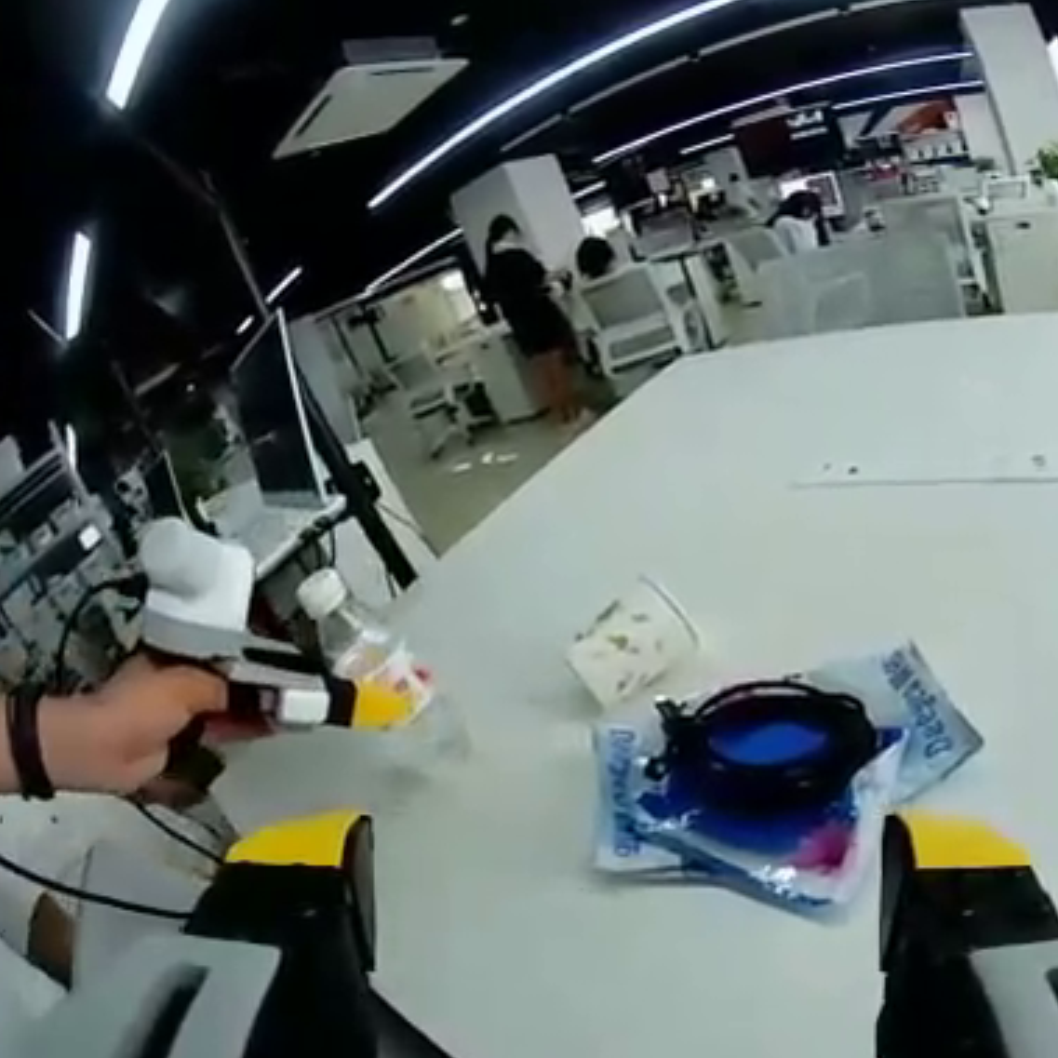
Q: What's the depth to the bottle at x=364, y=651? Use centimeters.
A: 35.8
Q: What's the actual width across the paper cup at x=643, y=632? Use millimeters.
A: 84
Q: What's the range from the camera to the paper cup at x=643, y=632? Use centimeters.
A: 39.7
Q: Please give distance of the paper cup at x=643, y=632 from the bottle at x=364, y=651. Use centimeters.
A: 18.8
